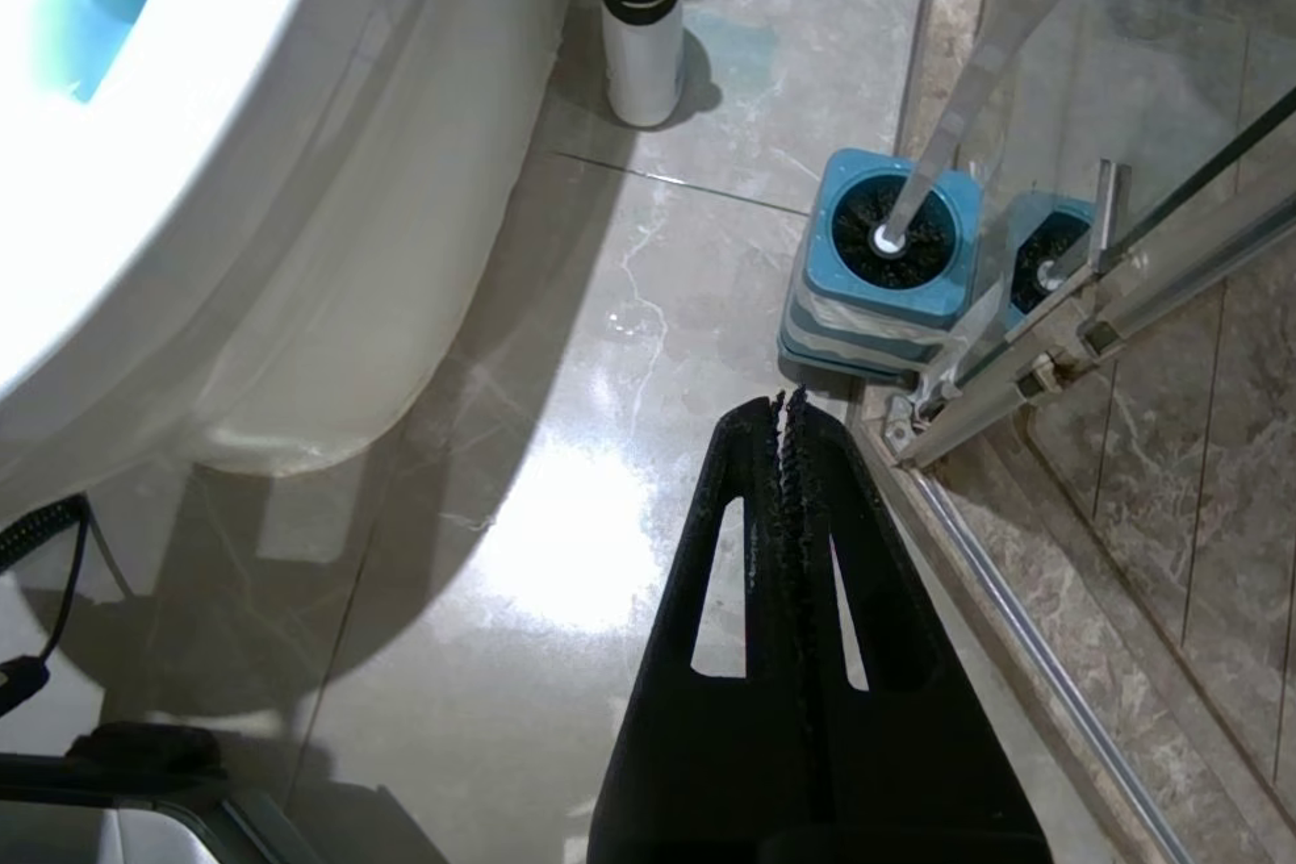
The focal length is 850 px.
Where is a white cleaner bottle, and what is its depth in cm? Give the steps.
Location: (634, 49)
Opposite edges: (606, 61), (682, 61)
Span in pixels = 682 - 606 = 76 px
Physical span ≈ 5.9 cm
Distance = focal length · physical span / span in pixels = 850 · 5.9 / 76 = 66.0 cm
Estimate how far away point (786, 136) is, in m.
0.73
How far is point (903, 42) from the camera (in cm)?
75.7
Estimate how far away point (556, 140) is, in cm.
71.0
